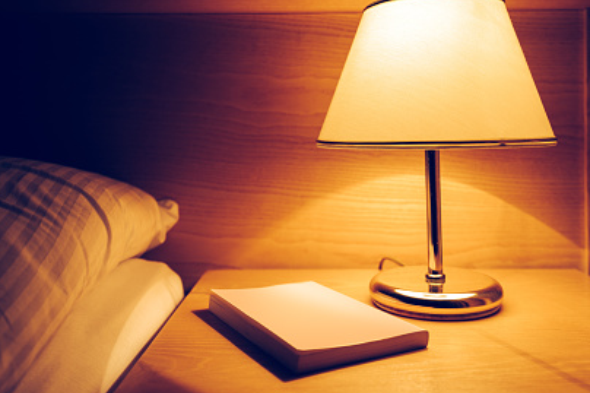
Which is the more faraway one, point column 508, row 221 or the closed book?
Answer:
Point column 508, row 221
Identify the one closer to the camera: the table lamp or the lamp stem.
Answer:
The table lamp
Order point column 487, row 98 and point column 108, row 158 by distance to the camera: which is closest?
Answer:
Point column 487, row 98
